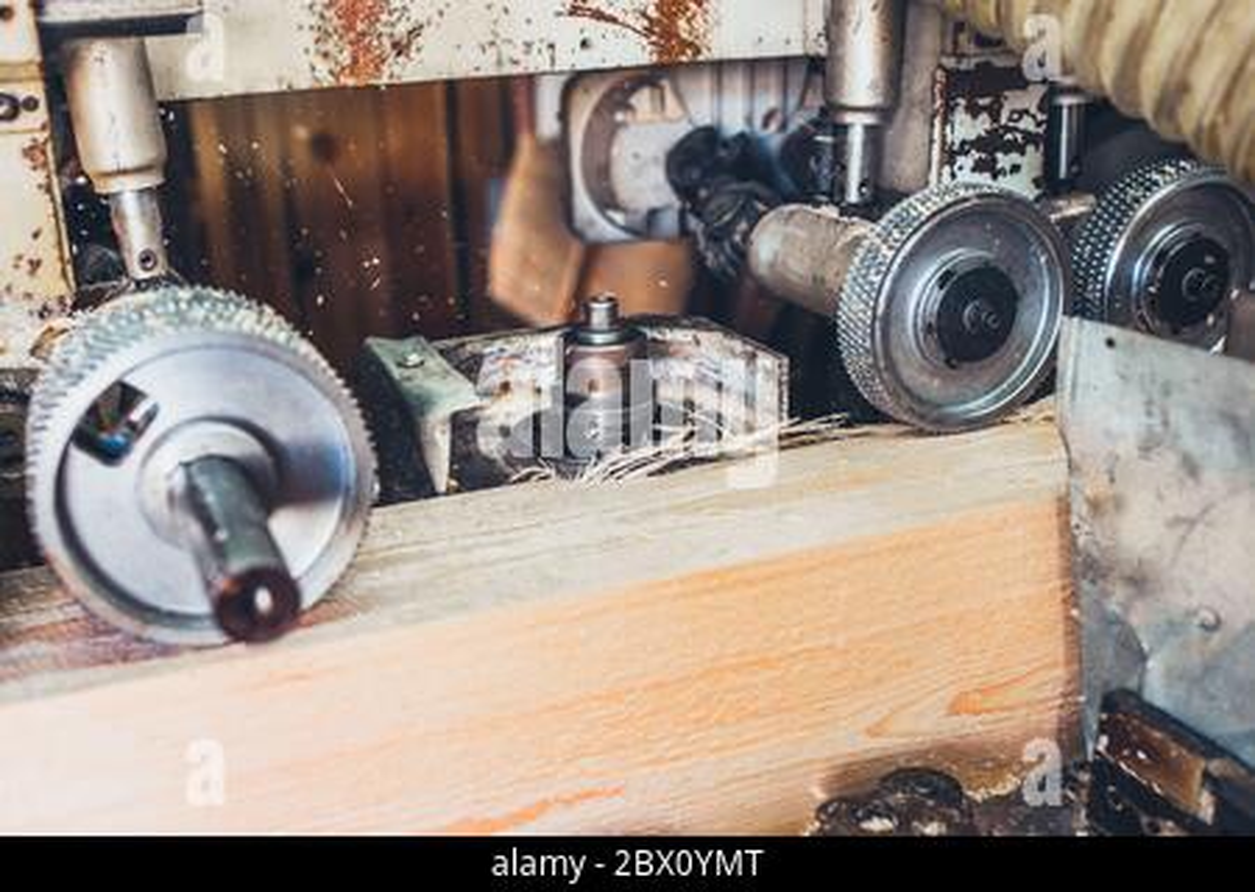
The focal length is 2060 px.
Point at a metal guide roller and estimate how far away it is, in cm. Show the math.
Pixel: (196, 466)
Edge pixels: (101, 310), (291, 625)
Span in the image = √((291 − 101)² + (625 − 310)²) = 368 px
True span ≈ 14.0 cm
Depth = focal length × true span / span in the image = 2060 × 14.0 / 368 = 78.4 cm
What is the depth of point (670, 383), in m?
1.116
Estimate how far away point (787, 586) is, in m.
0.873
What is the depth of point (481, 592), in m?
0.845
